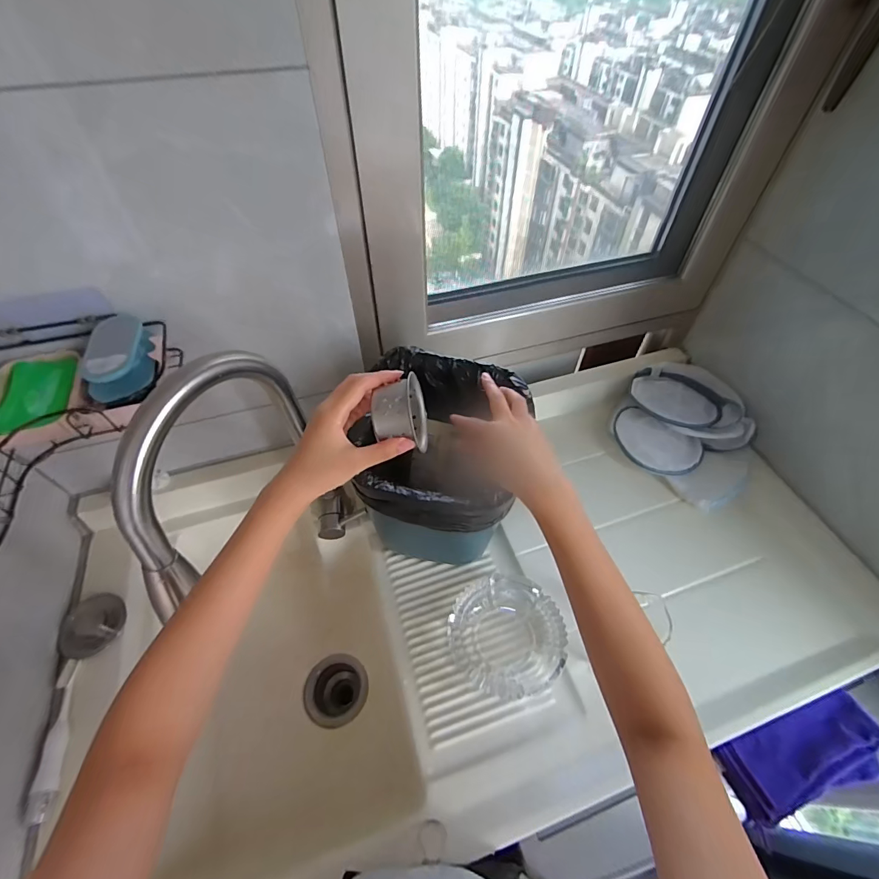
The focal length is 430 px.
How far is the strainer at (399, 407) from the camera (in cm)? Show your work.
Endpoints: (415, 375), (415, 448)
Physical size ≈ 6.9 cm
Apparent size = 448 - 375 = 73 px
Distance from the camera = focal length · physical size / apparent size = 430 · 6.9 / 73 = 40.6 cm
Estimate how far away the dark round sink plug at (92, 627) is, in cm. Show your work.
Endpoints: (59, 657), (123, 600)
Physical size ≈ 11.9 cm
Apparent size = √((123 - 59)² + (657 - 600)²) = 86 px
Distance from the camera = focal length · physical size / apparent size = 430 · 11.9 / 86 = 59.5 cm
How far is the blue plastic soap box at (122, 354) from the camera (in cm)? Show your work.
Endpoints: (118, 314), (118, 404)
Physical size ≈ 10.0 cm
Apparent size = 404 - 314 = 90 px
Distance from the camera = focal length · physical size / apparent size = 430 · 10.0 / 90 = 47.8 cm
